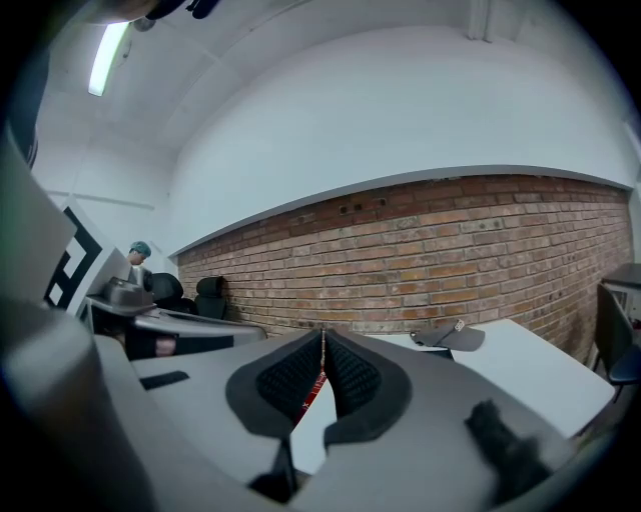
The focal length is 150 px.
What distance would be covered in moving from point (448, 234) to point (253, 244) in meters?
1.13

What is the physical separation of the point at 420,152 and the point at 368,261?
52.8 cm

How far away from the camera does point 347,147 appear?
0.60 metres

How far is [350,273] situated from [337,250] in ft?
0.44

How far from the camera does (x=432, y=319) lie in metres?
0.57

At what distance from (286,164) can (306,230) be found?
0.38 meters

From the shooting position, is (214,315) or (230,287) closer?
(214,315)

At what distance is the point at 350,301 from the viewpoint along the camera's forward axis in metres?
0.73

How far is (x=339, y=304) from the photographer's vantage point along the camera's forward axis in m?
0.75

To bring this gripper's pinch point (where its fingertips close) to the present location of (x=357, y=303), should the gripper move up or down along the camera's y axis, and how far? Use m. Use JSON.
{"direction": "down", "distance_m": 0.181}

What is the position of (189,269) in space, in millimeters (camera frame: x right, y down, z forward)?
(-1608, 165, 1488)

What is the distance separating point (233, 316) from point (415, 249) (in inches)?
53.09

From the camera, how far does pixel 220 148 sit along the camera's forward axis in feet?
3.42

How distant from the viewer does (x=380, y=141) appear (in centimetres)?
54.0

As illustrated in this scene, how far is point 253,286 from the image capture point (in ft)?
3.26

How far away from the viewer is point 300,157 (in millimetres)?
692

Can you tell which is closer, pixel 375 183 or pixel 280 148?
pixel 375 183

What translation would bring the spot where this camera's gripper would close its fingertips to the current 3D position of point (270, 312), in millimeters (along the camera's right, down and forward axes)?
(-329, 318, 821)

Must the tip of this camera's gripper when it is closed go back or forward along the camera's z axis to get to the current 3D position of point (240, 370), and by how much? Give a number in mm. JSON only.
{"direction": "back", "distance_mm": 60}

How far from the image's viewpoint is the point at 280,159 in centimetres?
74.3

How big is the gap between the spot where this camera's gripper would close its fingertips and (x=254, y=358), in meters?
0.05

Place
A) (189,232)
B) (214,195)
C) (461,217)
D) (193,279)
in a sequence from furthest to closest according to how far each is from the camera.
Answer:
1. (193,279)
2. (189,232)
3. (214,195)
4. (461,217)

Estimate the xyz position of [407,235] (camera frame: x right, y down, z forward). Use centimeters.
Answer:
(38.4, -9.3, 63.0)

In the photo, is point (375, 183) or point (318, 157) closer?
point (375, 183)

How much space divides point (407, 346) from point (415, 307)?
17.9 centimetres

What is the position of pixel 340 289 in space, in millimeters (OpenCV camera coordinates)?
(89, 170, 749)

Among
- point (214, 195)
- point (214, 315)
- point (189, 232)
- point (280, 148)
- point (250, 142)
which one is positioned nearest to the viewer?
point (280, 148)
